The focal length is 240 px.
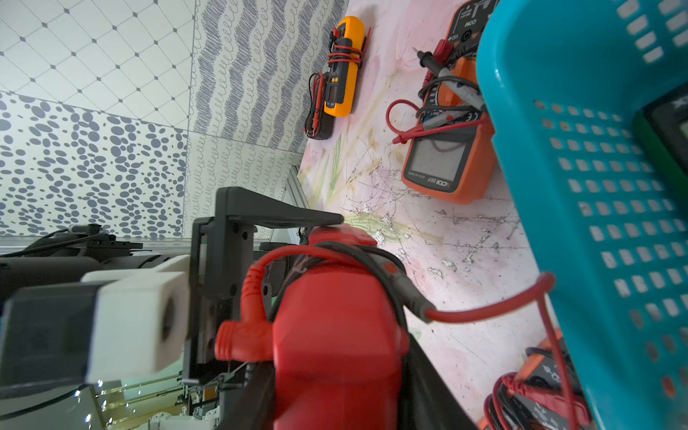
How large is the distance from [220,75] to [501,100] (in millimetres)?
548

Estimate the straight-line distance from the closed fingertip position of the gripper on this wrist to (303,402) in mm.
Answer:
29

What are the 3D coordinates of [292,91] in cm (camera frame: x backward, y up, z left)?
(-57.6, 26.4, 11.5)

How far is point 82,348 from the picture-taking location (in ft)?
0.264

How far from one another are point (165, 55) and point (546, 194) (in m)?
0.606

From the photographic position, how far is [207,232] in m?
0.166

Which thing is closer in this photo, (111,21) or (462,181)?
(462,181)

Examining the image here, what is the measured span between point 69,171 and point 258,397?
0.717 m

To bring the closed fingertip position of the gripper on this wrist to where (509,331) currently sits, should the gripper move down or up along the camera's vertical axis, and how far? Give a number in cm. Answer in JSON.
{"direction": "down", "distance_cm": 4.6}

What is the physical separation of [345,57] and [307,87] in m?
0.216

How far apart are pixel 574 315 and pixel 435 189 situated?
139mm

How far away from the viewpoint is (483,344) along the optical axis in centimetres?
22.2

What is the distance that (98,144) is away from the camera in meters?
0.499

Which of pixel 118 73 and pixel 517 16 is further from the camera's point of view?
pixel 118 73

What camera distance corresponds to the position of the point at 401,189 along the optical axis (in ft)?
1.059

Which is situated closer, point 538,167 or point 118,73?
point 538,167

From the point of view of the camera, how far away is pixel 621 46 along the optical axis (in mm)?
131

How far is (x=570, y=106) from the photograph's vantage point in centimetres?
13.3

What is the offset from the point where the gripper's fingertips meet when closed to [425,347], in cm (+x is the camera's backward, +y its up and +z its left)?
(-18.1, -9.6, -9.6)

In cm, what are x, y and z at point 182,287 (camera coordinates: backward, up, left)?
(-11.2, -3.4, 7.4)

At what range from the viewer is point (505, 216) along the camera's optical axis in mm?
212

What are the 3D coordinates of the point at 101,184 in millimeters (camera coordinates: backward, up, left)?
(-547, 55, 544)

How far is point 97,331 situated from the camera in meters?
0.082

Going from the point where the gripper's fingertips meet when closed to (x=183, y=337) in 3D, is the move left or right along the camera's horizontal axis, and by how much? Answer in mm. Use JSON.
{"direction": "left", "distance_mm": 74}

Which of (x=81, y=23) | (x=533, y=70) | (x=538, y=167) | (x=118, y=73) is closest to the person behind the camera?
(x=538, y=167)

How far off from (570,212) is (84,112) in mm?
710

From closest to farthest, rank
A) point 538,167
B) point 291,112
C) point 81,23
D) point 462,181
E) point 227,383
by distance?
point 538,167 → point 227,383 → point 462,181 → point 81,23 → point 291,112
